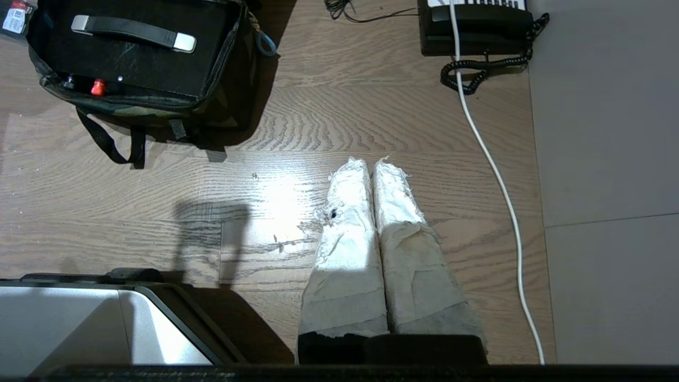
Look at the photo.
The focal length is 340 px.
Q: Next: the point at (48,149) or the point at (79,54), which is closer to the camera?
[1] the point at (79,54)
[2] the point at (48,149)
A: 1
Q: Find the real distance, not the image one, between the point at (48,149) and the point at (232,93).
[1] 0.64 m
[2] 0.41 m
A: 2
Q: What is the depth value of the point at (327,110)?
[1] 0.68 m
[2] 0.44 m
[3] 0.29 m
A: 1
